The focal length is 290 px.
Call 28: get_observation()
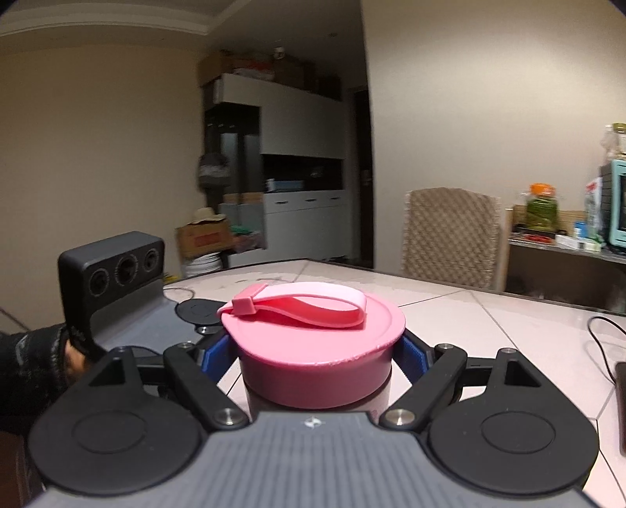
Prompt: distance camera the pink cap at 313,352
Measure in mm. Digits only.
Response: 108

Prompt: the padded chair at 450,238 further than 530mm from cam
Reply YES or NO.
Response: YES.

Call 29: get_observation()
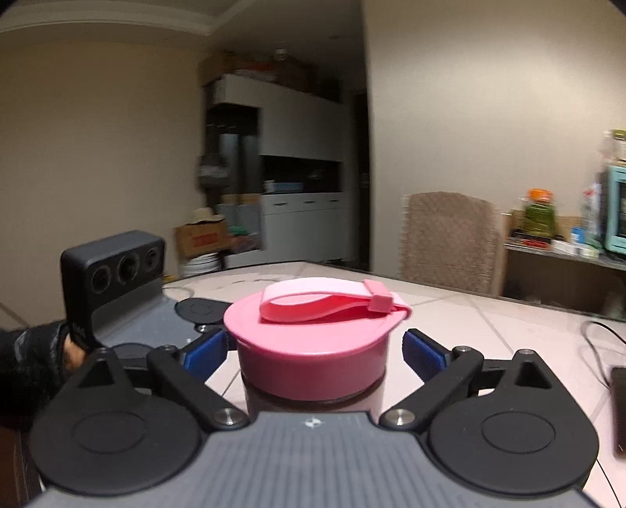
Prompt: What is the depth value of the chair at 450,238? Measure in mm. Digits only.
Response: 1127

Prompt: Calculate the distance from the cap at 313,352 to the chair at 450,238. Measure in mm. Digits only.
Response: 1169

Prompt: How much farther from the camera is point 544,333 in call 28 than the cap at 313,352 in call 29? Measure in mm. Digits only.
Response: 218

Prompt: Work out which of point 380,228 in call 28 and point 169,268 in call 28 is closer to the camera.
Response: point 380,228 in call 28

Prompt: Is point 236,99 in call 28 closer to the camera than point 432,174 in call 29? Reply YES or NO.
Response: NO.

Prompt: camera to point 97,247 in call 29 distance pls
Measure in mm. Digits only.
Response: 147

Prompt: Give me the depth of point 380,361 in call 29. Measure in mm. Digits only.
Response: 132

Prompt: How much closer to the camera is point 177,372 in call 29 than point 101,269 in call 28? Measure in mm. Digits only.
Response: 64

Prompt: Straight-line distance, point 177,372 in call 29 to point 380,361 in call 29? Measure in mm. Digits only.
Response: 92

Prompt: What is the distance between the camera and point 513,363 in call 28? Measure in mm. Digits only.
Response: 77

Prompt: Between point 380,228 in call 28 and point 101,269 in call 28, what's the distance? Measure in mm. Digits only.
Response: 1489

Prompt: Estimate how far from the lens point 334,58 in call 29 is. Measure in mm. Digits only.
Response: 2373

